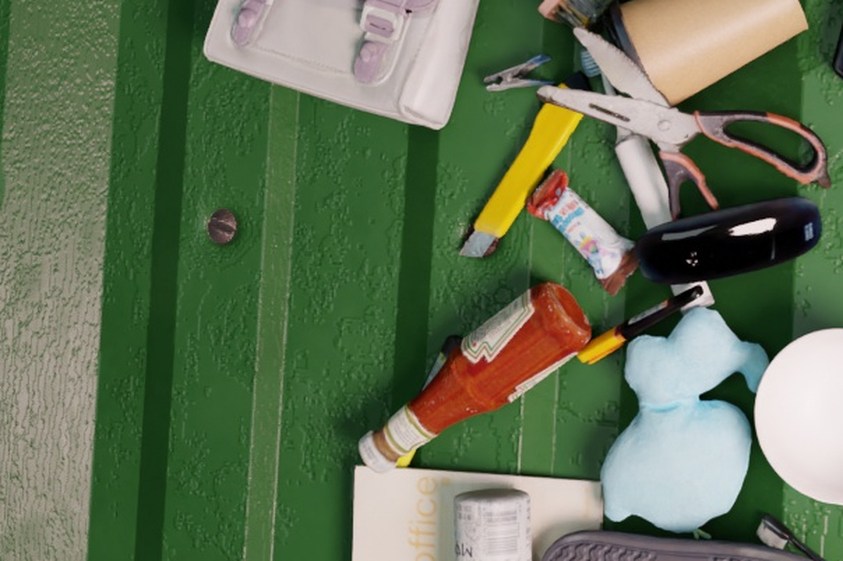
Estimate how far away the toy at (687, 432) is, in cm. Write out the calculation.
Edges: (705, 308), (664, 531)
True span parallel to the image plane ≈ 16.6 cm
Span in pixels = √((705 - 664)² + (531 - 308)²) = 227 px
Focal length ≈ 1280 px
Distance from the camera = focal length × true span / span in pixels = 1280 × 16.6 / 227 = 93.6 cm
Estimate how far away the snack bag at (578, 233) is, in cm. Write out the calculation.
Edges: (540, 183), (630, 275)
True span parallel to the image plane ≈ 10.0 cm
Span in pixels = √((630 - 540)² + (275 - 183)²) = 129 px
Distance from the camera = focal length × true span / span in pixels = 1280 × 10.0 / 129 = 99.2 cm
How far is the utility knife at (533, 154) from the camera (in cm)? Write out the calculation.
Edges: (584, 76), (469, 257)
True span parallel to the image plane ≈ 16.9 cm
Span in pixels = √((584 - 469)² + (257 - 76)²) = 214 px
Distance from the camera = focal length × true span / span in pixels = 1280 × 16.9 / 214 = 101.1 cm
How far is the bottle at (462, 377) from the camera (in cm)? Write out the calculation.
Edges: (363, 461), (578, 303)
True span parallel to the image plane ≈ 20.6 cm
Span in pixels = √((578 - 363)² + (461 - 303)²) = 267 px
Distance from the camera = focal length × true span / span in pixels = 1280 × 20.6 / 267 = 98.8 cm
